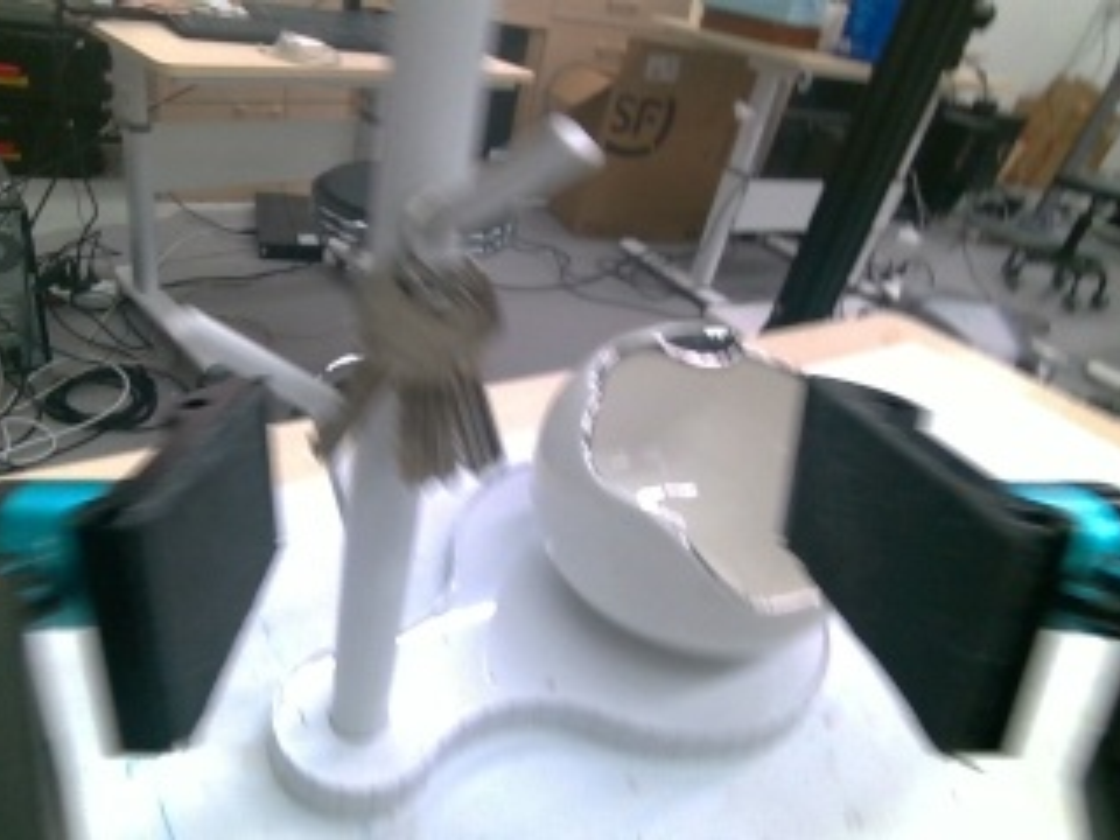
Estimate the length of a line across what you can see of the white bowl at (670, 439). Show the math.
Physical span ~ 12.3 cm
Edges: (659, 326), (685, 647)
Span in the image = sqrt((685 - 659)**2 + (647 - 326)**2) = 322 px
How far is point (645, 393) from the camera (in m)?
0.329
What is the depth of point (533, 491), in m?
0.300
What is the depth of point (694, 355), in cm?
30.2
